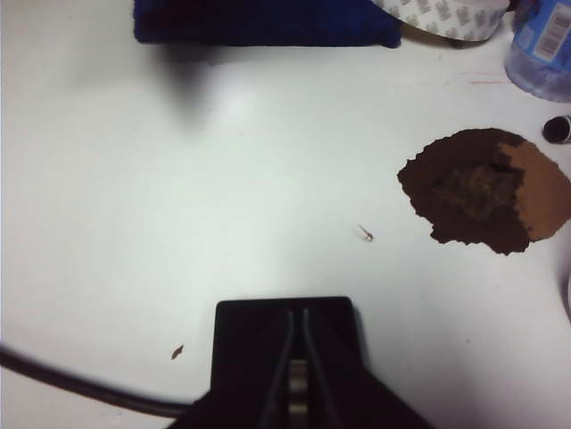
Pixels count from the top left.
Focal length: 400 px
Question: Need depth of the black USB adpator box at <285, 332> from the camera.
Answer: Somewhere near 0.088 m.

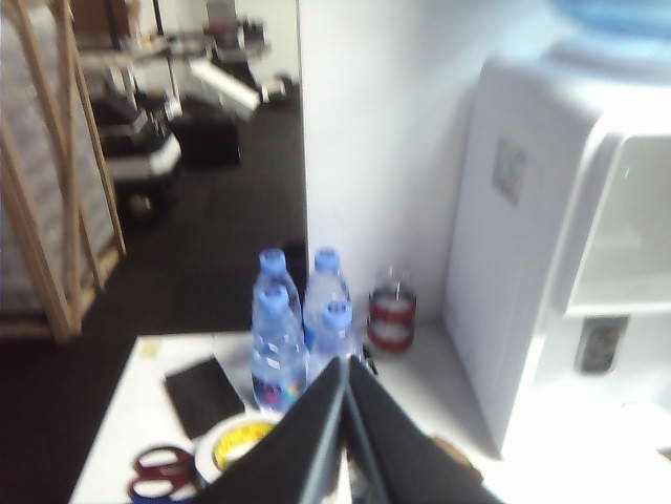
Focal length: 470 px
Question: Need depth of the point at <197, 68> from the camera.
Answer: Somewhere near 3.015 m.

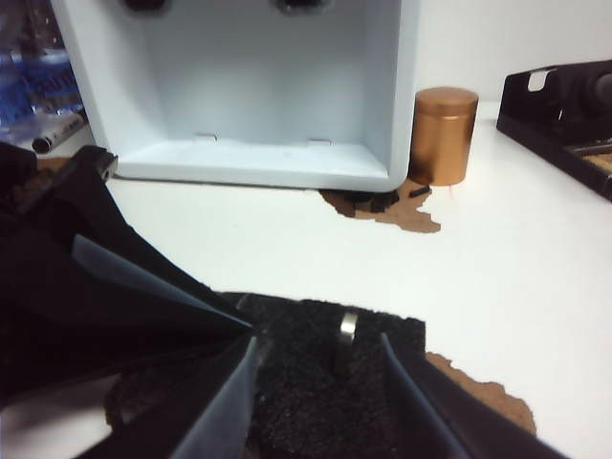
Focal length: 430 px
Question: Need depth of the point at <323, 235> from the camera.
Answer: Somewhere near 0.278 m.

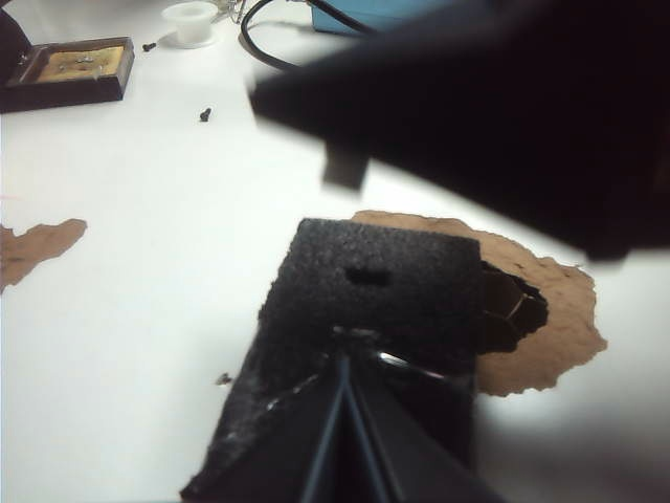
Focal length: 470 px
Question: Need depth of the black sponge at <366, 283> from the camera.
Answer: Somewhere near 0.147 m.

